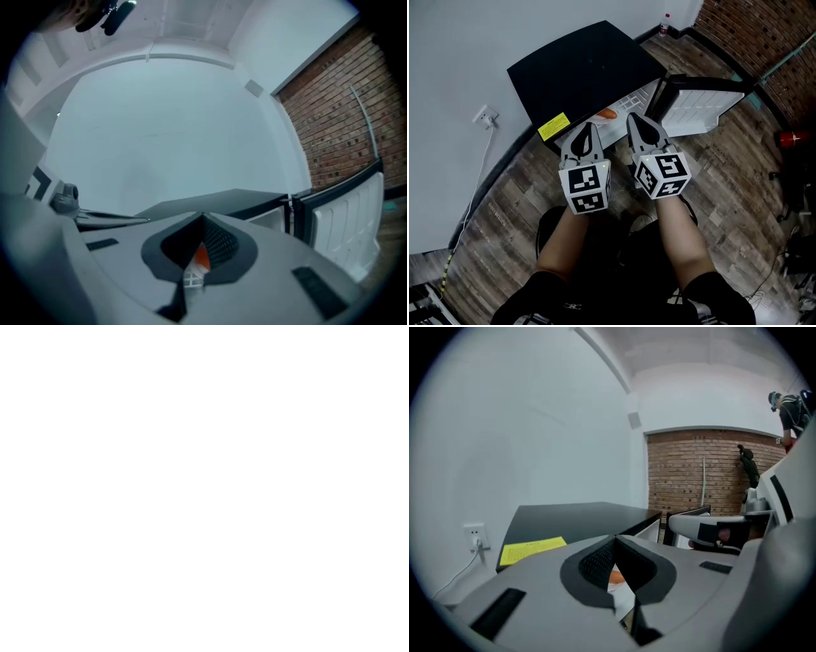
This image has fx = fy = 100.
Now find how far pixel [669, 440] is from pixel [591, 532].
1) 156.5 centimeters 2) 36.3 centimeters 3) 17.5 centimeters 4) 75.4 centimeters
1
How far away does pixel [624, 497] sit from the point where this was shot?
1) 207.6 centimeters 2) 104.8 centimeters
2
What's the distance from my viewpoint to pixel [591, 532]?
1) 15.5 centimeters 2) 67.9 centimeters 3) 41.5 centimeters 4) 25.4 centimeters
1
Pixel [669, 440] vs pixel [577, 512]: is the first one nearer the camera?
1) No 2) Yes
1
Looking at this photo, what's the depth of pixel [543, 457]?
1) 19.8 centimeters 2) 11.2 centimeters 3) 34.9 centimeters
3
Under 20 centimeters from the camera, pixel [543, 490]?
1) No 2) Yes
1
